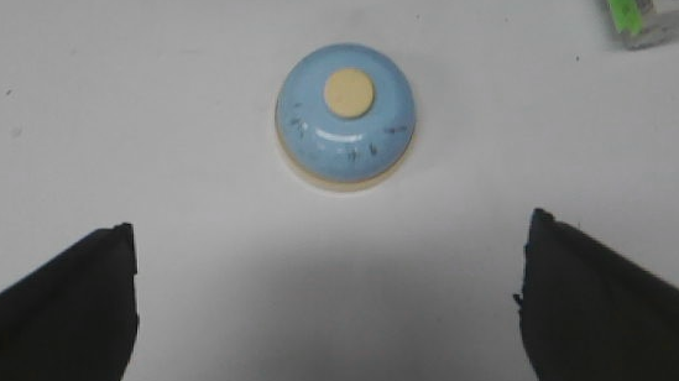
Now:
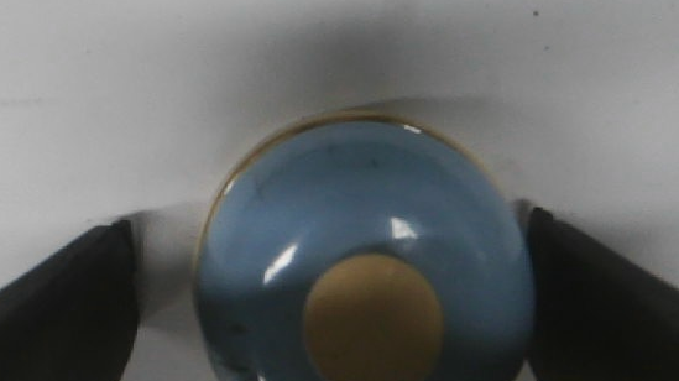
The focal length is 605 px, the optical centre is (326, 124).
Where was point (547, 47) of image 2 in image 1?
[430, 31]
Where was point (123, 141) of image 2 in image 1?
[236, 70]
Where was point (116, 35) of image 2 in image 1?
[235, 25]
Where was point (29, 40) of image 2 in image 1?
[195, 27]
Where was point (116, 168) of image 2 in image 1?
[232, 82]
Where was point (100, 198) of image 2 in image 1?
[224, 95]
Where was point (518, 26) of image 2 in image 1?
[416, 22]
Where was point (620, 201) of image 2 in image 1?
[465, 97]
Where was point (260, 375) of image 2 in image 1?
[302, 122]
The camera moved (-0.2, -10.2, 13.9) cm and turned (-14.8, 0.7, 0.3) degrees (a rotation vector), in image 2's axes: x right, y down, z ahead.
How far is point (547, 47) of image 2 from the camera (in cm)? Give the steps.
Match in image 1: (430, 31)
Lens distortion: small
With the camera's turn undone = (430, 31) rotated by (14.8, -0.7, -0.3) degrees = (429, -140)
Shift in y = -140 − 47 = -187 px
Pixels from centre = -140 − 124 = -264 px
Depth = (focal length × move down − pixels from centre × move ahead) ÷ shift = (605 × (-10.2) − (-264) × 13.9) ÷ (-187) = (-6171 − (-3669.6)) ÷ (-187) = -2501.4 ÷ (-187) = 13.4 cm
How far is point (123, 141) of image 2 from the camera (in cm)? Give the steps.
Match in image 1: (236, 70)
Lens distortion: small
With the camera's turn undone = (236, 70) rotated by (14.8, -0.7, -0.3) degrees = (222, -95)
Shift in y = -95 − 141 = -236 px
Pixels from centre = -95 − 124 = -219 px
Depth = (focal length × move down − pixels from centre × move ahead) ÷ shift = (605 × (-10.2) − (-219) × 13.9) ÷ (-236) = (-6171 − (-3044.1)) ÷ (-236) = -3126.9 ÷ (-236) = 13.2 cm
